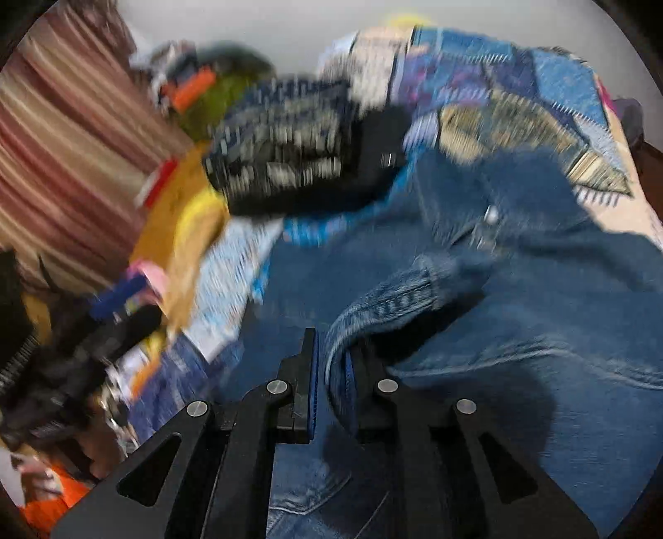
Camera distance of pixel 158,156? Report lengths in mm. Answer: around 1308 millimeters
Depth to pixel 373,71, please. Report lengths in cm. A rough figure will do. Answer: around 39 centimeters
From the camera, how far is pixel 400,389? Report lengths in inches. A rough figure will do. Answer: around 3 inches
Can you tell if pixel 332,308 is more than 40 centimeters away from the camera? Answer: nope
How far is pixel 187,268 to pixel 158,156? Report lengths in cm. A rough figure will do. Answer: around 147 centimeters
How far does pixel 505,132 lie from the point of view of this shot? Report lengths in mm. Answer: around 184 millimeters
